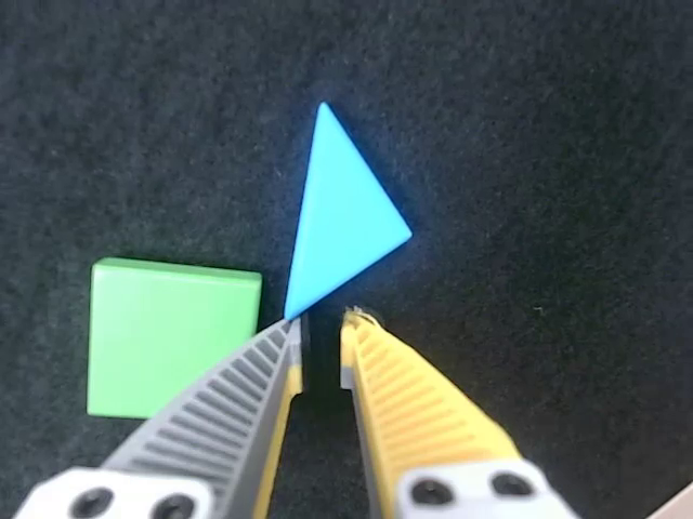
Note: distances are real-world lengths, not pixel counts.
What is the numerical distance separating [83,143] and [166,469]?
0.070 metres

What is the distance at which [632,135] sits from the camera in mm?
116

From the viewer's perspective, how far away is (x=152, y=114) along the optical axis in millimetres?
105

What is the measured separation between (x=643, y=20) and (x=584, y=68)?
1.7cm

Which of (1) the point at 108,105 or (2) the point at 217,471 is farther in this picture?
(1) the point at 108,105

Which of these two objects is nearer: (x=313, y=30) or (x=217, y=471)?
(x=217, y=471)

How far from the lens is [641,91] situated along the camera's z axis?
114 millimetres

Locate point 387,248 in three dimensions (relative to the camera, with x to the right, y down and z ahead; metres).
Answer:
(0.012, -0.001, 0.109)

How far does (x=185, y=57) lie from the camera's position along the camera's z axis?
0.103m

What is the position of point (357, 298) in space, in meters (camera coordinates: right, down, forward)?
(0.006, 0.011, 0.119)

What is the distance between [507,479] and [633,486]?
0.325 ft

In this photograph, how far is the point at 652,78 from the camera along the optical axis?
0.113m

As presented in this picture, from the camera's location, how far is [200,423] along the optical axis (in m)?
0.084

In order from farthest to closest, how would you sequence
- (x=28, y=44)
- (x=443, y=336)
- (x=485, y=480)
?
(x=443, y=336)
(x=28, y=44)
(x=485, y=480)

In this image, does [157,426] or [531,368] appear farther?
[531,368]

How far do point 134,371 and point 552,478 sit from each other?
0.114m

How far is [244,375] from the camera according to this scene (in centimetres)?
9.7

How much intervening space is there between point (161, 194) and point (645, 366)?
13.0 cm

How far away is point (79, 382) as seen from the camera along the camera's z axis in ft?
0.388

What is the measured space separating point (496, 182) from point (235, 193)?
0.060 meters

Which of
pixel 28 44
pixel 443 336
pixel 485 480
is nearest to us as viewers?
pixel 485 480

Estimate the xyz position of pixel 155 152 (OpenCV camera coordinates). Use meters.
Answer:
(-0.039, -0.022, 0.107)

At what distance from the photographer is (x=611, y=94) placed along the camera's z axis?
0.113 meters
